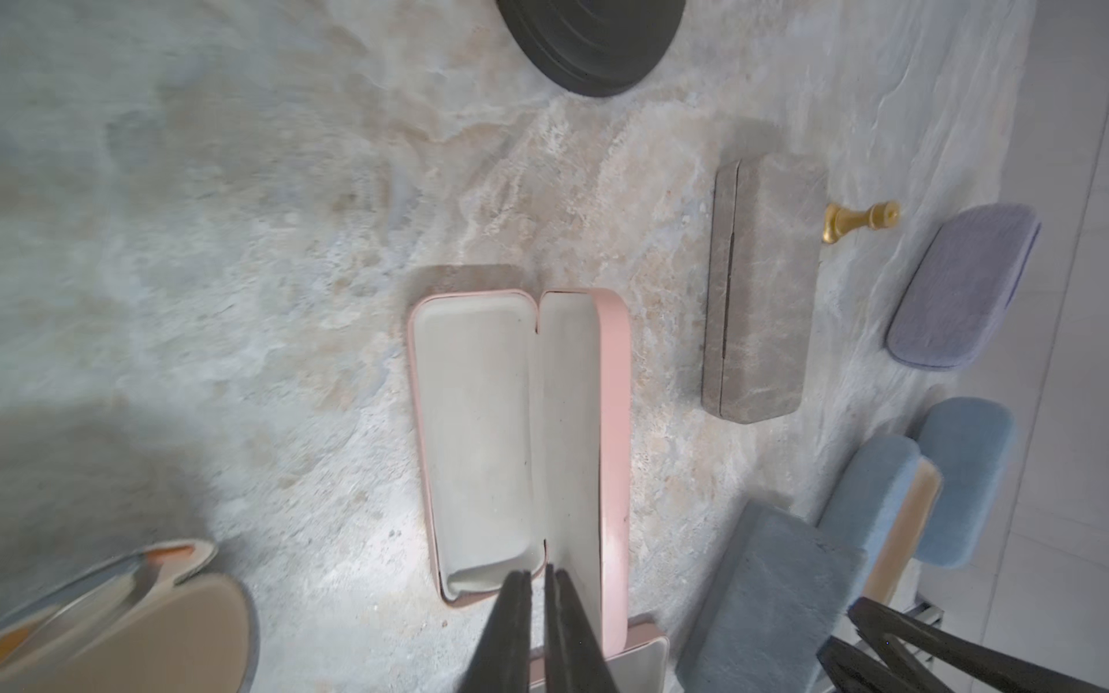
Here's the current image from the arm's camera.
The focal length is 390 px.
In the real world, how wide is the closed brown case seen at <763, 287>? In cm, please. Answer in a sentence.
The physical width of the closed brown case seen at <763, 287> comes out to 7.3 centimetres.

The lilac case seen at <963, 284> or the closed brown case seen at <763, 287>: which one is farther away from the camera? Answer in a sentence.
Of the lilac case seen at <963, 284> and the closed brown case seen at <763, 287>, the one with the larger depth is the lilac case.

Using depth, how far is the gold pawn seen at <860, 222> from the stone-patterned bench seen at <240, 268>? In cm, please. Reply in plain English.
Straight-line distance, the gold pawn seen at <860, 222> to the stone-patterned bench seen at <240, 268>: 38.8 centimetres.

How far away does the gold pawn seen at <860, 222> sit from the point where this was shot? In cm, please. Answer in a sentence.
The range from the camera to the gold pawn seen at <860, 222> is 28.5 centimetres.

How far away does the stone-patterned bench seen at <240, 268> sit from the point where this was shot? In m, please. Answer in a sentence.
In this image, the depth of the stone-patterned bench seen at <240, 268> is roughly 0.161 metres.

